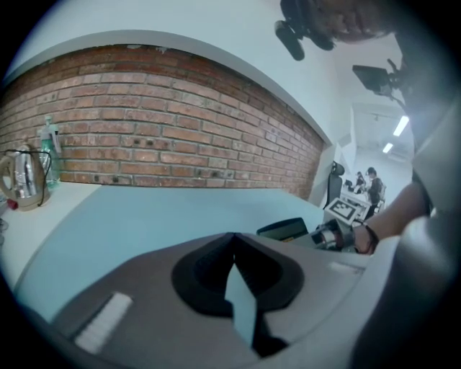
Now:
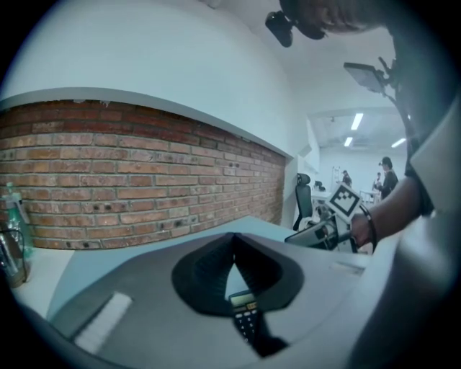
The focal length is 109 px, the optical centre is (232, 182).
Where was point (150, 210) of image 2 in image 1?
[191, 154]
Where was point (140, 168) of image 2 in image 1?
[190, 111]
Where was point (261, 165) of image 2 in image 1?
[300, 141]
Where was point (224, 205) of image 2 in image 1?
[259, 169]
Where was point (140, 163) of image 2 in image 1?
[190, 107]
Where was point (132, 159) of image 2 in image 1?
[183, 101]
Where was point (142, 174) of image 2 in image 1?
[190, 117]
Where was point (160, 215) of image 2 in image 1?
[201, 161]
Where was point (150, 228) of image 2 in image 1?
[188, 172]
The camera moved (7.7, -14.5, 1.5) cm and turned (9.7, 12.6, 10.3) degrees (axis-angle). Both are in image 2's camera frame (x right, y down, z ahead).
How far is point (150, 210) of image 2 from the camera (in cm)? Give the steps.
Match in image 1: (191, 154)
Lens distortion: too large to triangulate
Depth by eye ≈ 44.7 cm
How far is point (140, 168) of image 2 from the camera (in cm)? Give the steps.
Match in image 1: (190, 111)
Lens distortion: too large to triangulate
Depth by eye ≈ 41.1 cm
